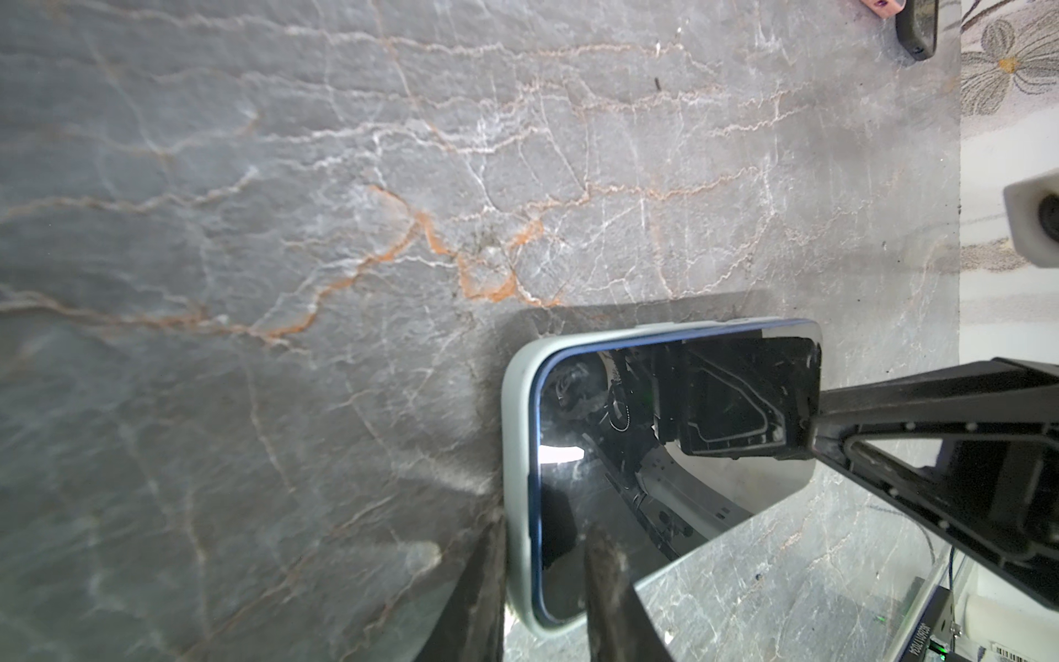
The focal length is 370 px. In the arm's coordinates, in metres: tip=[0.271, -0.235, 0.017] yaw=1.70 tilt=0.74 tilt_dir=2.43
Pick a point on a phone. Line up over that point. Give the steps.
Phone: at (634, 412)
Where the gripper would land: (538, 540)
Gap right in the picture ≈ 0.032 m
Gap up in the picture ≈ 0.027 m
Picture right, in the arm's axes = (cos(yaw), sin(yaw)) = (cos(1.70), sin(1.70)) = (-0.129, 0.992)
Picture up, in the arm's axes = (-sin(yaw), cos(yaw)) = (-0.992, -0.129)
Move = gap right × picture right + gap up × picture up = 0.032 × (-0.129, 0.992) + 0.027 × (-0.992, -0.129) = (-0.031, 0.028) m
Goal = tip + move = (0.271, -0.235) + (-0.031, 0.028) = (0.240, -0.207) m
Length of the move = √((-0.031)² + 0.028²) = 0.042 m
Lined up before moving (within 0.02 m)? 0.042 ≥ 0.02, so no
